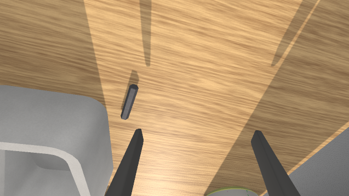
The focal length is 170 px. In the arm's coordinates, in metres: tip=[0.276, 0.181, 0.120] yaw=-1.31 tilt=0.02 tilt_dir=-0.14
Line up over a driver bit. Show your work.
Driver bit: pixel (129, 101)
Going straight down, the gripper lands at: (196, 112)
Gap right in the picture ≈ -0.048 m
Gap up in the picture ≈ 0.015 m
Picture right, in the arm's axes = (cos(yaw), sin(yaw)) = (cos(-1.31), sin(-1.31)) = (0.258, -0.966)
Picture up, in the arm's axes = (-sin(yaw), cos(yaw)) = (0.966, 0.258)
Move = gap right · picture right + gap up · picture up = -0.048 · (0.258, -0.966) + 0.015 · (0.966, 0.258) = (0.002, 0.050) m
New position = tip + move = (0.276, 0.181) + (0.002, 0.050) = (0.278, 0.231) m
Distance to move = √(0.002² + 0.050²) = 0.050 m
Lined up to begin with (within 0.02 m)? 0.050 ≥ 0.02, so no
